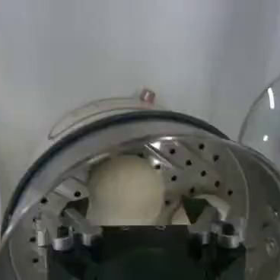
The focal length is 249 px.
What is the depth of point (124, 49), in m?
0.359
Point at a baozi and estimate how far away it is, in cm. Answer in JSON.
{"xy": [125, 186], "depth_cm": 21.7}
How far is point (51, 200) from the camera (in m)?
0.248
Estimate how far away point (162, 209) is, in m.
0.282
